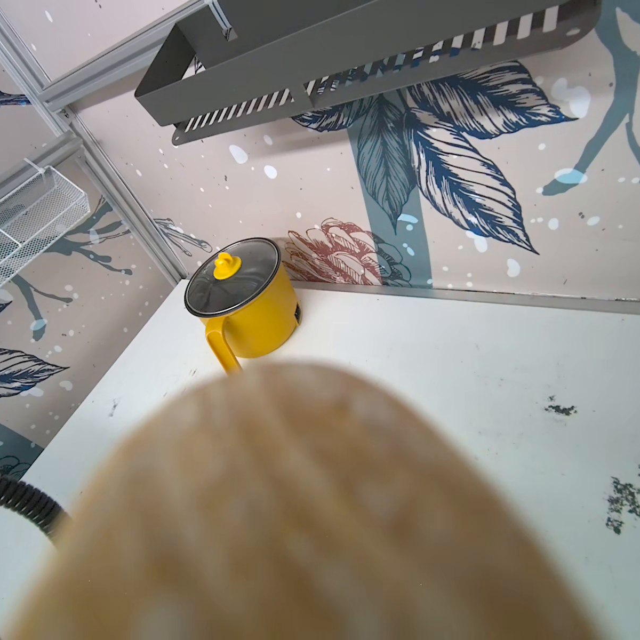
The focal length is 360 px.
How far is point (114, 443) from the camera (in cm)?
61.7
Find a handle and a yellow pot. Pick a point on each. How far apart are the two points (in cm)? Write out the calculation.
Handle: pixel (214, 329), depth ≈ 52.2 cm
Yellow pot: pixel (242, 296), depth ≈ 53.5 cm
Offset across the image ≈ 6.0 cm
Depth offset = 53.5 − 52.2 = 1.3 cm
Distance = √(offset across the image² + depth offset²) = √(6.0² + 1.3²) = 6.1 cm
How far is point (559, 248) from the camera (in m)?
0.46
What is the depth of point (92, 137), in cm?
72.5
